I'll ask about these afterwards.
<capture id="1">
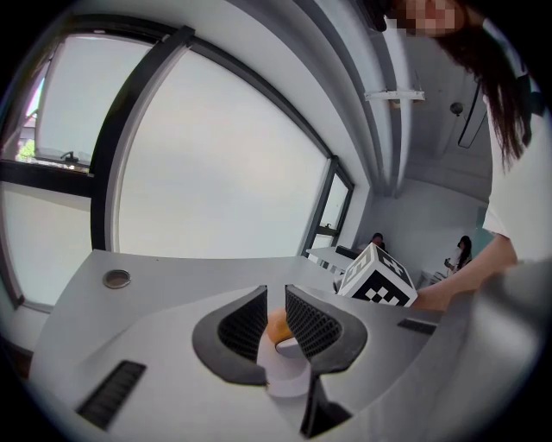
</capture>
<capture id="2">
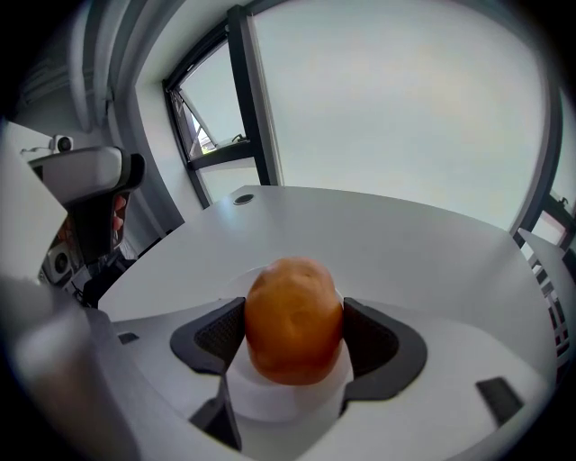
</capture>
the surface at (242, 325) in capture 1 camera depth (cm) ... 7
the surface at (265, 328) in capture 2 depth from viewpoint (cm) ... 7
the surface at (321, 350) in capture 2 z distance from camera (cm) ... 6
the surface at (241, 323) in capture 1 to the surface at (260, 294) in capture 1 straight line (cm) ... 3
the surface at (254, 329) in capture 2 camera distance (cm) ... 7
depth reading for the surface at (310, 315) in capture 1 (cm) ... 7
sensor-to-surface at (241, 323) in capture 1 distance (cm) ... 7
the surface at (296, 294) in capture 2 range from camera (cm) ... 7
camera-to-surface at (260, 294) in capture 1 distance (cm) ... 9
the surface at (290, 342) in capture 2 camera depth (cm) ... 6
